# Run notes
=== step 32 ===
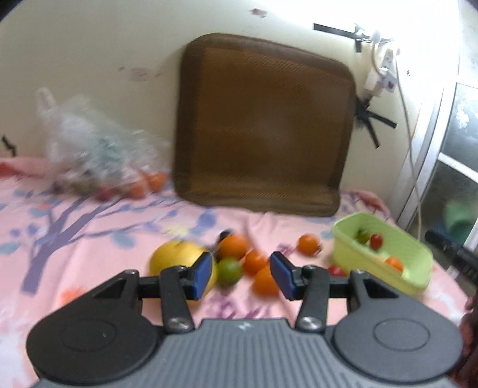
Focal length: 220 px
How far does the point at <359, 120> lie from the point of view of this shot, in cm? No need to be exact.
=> 46
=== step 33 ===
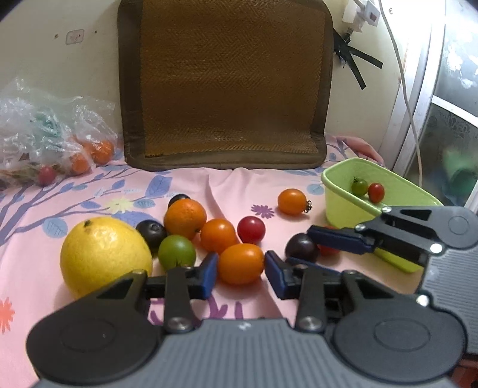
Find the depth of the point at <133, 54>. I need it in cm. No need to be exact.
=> 25
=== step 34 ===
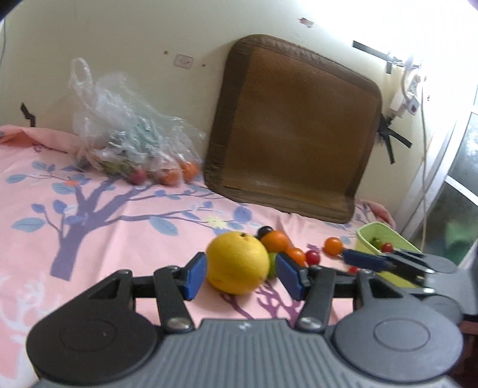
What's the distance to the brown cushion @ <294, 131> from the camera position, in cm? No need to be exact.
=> 42
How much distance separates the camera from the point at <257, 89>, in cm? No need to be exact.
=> 37
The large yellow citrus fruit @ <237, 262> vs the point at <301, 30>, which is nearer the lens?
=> large yellow citrus fruit @ <237, 262>
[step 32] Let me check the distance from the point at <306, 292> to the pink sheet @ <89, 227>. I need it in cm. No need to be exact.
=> 28
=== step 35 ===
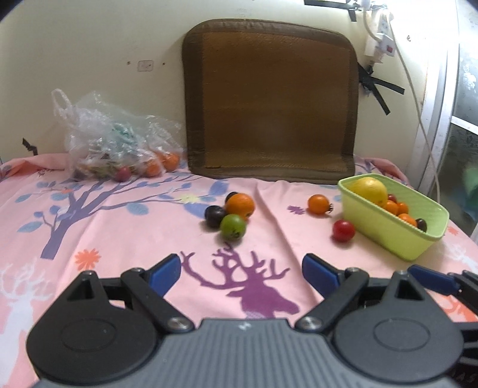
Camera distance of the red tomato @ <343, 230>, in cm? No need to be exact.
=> 25
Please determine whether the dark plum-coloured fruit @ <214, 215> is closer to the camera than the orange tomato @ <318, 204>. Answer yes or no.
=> yes
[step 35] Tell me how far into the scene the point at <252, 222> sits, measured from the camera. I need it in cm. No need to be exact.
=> 28
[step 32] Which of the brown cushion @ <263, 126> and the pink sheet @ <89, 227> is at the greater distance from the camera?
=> brown cushion
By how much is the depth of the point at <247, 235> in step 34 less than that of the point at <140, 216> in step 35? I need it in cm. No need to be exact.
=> 6
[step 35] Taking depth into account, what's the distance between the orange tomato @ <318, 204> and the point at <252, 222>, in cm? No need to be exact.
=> 10
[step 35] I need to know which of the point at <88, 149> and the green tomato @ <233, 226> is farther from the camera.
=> point at <88, 149>
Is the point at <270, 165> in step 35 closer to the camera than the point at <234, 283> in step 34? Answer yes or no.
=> no
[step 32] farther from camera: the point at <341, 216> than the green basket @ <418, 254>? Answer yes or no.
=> yes
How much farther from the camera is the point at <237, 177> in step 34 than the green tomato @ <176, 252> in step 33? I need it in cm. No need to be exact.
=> 30
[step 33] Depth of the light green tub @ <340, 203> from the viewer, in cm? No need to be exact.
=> 21
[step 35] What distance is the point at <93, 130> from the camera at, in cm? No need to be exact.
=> 32
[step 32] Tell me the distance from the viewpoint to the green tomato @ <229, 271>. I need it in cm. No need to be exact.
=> 22
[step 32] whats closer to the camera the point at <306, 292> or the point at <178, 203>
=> point at <306, 292>
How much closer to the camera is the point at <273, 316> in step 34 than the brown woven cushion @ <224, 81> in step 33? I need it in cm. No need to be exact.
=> 12
